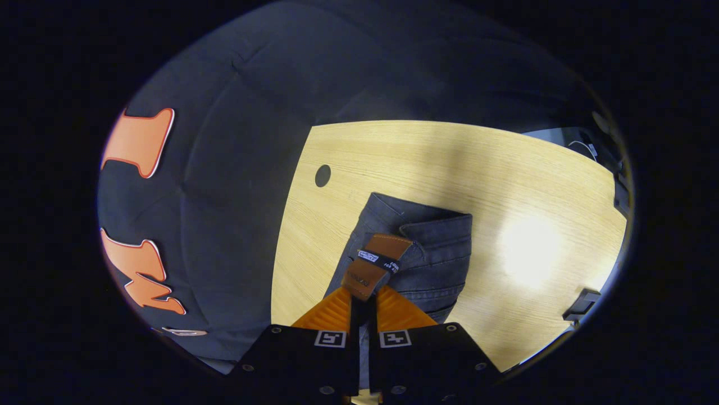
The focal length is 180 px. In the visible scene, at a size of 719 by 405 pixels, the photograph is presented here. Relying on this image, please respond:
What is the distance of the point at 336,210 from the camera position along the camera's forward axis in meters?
0.348

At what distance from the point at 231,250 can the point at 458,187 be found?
0.514 metres

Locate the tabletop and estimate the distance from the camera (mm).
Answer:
(449, 163), 229 mm

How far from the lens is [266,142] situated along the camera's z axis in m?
0.354

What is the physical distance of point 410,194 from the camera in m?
0.262

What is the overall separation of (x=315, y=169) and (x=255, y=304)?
1.879 ft

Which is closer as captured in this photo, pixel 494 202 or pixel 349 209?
pixel 494 202

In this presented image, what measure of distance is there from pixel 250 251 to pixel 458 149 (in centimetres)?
53.6

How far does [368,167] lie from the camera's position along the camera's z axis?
0.317 m

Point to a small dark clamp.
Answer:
(582, 304)

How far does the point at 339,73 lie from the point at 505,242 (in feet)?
1.680

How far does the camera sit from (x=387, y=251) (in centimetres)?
13.1

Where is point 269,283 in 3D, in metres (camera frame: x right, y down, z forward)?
(-0.310, 0.287, 0.501)

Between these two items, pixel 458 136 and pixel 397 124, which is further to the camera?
pixel 397 124

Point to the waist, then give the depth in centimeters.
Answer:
(433, 253), 19.9 centimeters

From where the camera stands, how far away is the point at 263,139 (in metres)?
0.343

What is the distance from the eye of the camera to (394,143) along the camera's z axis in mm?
290

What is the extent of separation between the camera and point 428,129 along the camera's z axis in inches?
9.99

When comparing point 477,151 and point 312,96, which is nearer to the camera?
point 477,151

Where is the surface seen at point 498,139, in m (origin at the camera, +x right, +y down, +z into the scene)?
(0.194, -0.110, 0.182)
